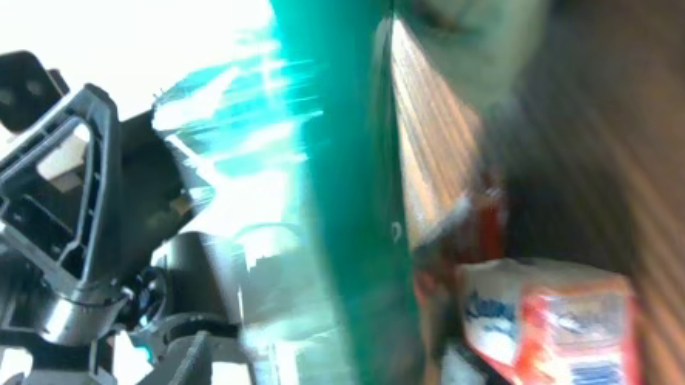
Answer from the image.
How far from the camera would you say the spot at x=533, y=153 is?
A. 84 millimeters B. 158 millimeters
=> B
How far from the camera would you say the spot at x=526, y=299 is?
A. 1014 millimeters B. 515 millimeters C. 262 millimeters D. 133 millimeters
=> D
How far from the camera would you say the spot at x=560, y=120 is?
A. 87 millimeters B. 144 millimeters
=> B
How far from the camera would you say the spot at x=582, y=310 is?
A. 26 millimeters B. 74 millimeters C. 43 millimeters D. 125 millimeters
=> D
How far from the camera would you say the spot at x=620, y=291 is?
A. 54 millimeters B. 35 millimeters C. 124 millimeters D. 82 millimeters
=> C
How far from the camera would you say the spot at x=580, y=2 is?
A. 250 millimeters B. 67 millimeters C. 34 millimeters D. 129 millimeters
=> D
